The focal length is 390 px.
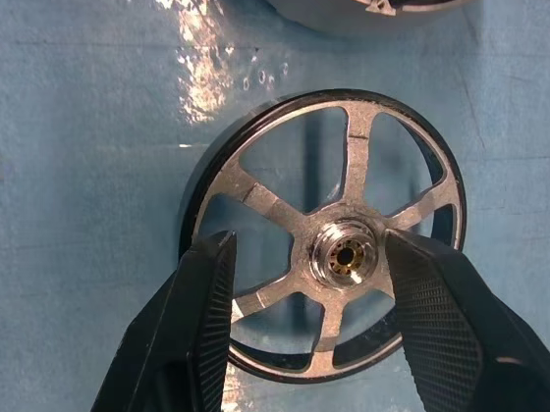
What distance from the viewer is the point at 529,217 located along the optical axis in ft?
0.513

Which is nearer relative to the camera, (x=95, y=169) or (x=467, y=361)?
(x=467, y=361)

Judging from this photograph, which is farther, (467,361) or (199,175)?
(199,175)

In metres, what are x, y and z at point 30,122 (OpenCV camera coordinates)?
(-0.068, -0.023, 0.106)

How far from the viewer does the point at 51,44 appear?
105 mm

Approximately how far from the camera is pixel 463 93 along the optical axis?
140mm

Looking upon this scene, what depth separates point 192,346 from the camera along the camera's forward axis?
63 millimetres

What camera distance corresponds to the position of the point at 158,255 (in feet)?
0.395

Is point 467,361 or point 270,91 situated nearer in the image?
point 467,361

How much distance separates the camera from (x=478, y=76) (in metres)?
0.141

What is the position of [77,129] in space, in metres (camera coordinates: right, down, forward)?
(-0.057, -0.022, 0.110)

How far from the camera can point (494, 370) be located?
6.1 cm

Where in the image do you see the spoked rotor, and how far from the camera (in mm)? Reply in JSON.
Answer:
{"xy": [345, 166], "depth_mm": 108}

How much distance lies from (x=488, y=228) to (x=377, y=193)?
5.1 cm

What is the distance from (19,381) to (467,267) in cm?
12.8

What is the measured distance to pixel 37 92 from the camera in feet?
0.347

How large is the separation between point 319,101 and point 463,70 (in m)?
0.071

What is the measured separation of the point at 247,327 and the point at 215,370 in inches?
2.50
